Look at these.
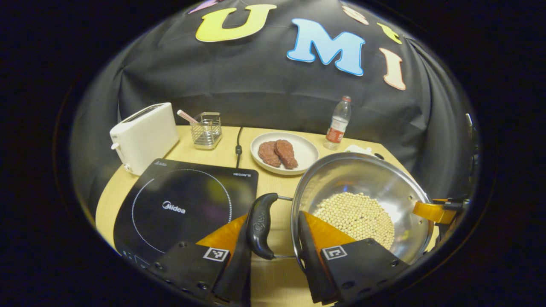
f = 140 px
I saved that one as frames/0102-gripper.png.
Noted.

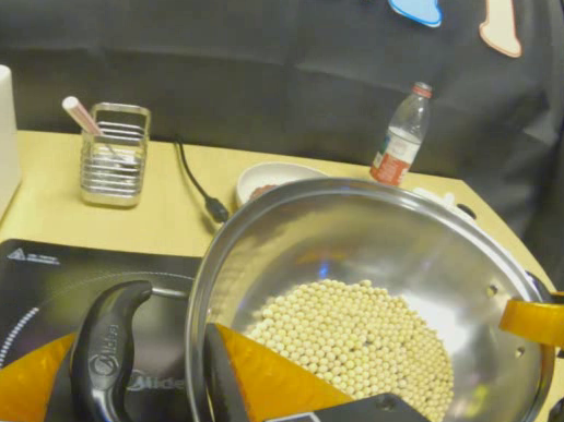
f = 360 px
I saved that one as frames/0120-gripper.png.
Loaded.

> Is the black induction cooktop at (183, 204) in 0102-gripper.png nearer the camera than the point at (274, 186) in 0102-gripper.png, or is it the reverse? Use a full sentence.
In the depth comparison of the black induction cooktop at (183, 204) in 0102-gripper.png and the point at (274, 186) in 0102-gripper.png, the closer one is the black induction cooktop at (183, 204) in 0102-gripper.png.
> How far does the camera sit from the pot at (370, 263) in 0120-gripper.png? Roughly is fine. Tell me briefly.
The depth of the pot at (370, 263) in 0120-gripper.png is 28 cm.
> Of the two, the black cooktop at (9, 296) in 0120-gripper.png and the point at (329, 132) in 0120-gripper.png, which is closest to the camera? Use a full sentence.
The nearer to the camera, of the black cooktop at (9, 296) in 0120-gripper.png and the point at (329, 132) in 0120-gripper.png, is the black cooktop at (9, 296) in 0120-gripper.png.
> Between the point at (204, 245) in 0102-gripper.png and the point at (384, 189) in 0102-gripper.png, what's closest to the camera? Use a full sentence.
Of the point at (204, 245) in 0102-gripper.png and the point at (384, 189) in 0102-gripper.png, nearest the camera position is the point at (204, 245) in 0102-gripper.png.
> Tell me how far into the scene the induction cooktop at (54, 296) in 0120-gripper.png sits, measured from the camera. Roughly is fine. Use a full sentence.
The camera's distance to the induction cooktop at (54, 296) in 0120-gripper.png comes out to 20 cm.
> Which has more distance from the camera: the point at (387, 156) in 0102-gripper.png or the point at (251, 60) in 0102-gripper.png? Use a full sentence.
Out of the point at (251, 60) in 0102-gripper.png and the point at (387, 156) in 0102-gripper.png, the one further from the camera is the point at (387, 156) in 0102-gripper.png.
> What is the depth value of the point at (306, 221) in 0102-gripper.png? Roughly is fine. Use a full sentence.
In camera coordinates, the point at (306, 221) in 0102-gripper.png has a depth of 11 cm.
